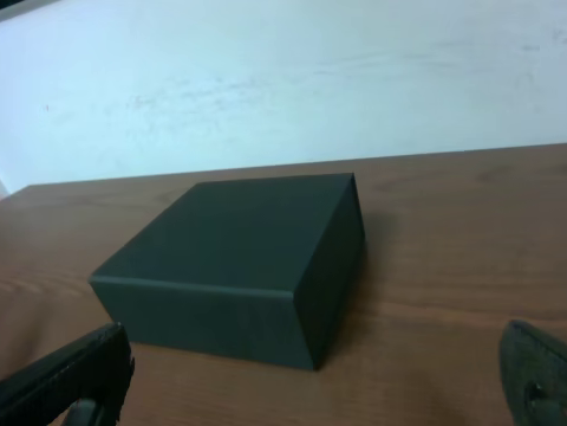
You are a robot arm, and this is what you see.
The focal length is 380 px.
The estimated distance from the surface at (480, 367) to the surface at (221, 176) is 547 millimeters.
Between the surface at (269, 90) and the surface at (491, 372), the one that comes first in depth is the surface at (491, 372).
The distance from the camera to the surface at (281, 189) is 405 millimeters.
